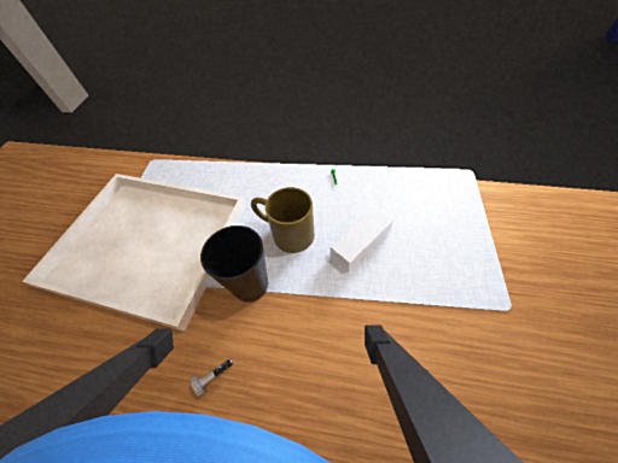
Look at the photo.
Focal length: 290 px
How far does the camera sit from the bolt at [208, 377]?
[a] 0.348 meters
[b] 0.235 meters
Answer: a
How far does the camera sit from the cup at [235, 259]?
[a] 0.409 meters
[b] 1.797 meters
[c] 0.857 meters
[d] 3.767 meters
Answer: a
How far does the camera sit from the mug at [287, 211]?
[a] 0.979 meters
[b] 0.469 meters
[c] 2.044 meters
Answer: b
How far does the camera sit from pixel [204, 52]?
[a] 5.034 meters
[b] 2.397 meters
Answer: b
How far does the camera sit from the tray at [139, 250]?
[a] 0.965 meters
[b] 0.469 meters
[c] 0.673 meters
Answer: b
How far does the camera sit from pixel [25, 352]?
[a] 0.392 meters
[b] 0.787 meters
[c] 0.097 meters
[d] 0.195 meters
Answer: a
